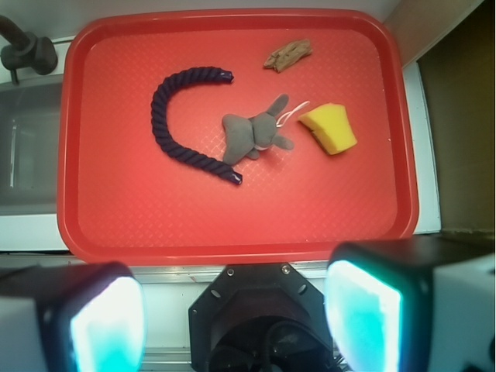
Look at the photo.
[INFO] lens-to-grey plush toy at (252, 136) distance: 27.2 cm
[INFO] the yellow sponge block at (330, 128) width (real): 3.9 cm
[INFO] width across the wood chip at (287, 55): 2.5 cm
